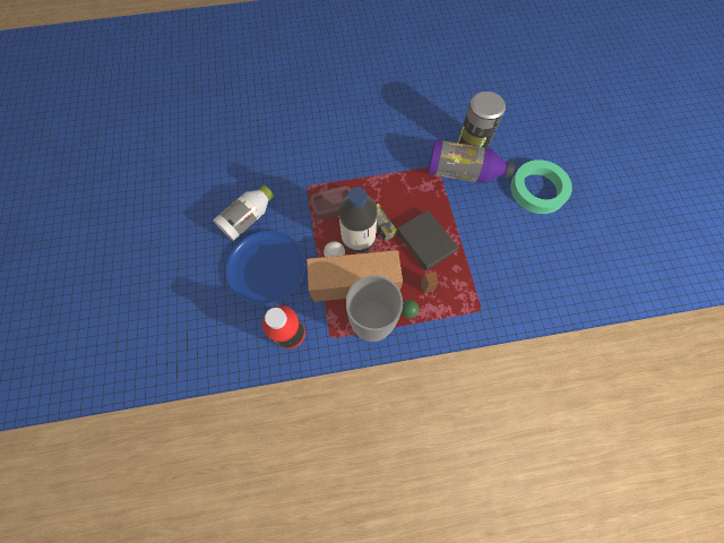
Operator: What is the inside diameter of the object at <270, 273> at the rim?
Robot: 14.5 centimetres
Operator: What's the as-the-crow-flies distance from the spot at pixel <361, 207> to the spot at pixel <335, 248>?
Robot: 11.2 centimetres
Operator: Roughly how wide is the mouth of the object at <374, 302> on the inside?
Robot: 8.0 centimetres
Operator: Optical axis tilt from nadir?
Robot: 21°
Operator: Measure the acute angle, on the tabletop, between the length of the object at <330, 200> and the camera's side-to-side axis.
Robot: 16°
